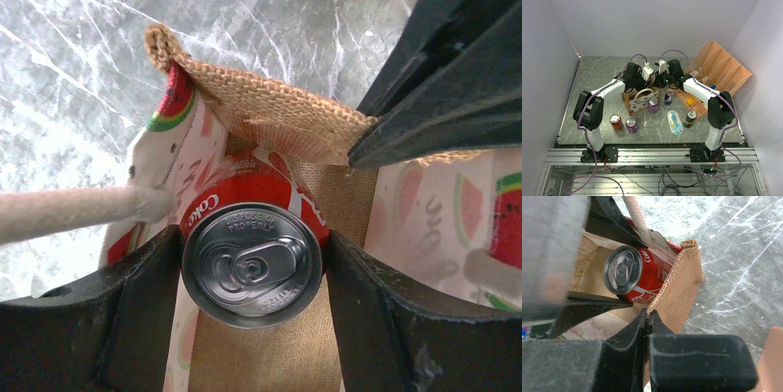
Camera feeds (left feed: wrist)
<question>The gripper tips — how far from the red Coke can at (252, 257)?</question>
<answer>3 centimeters.</answer>
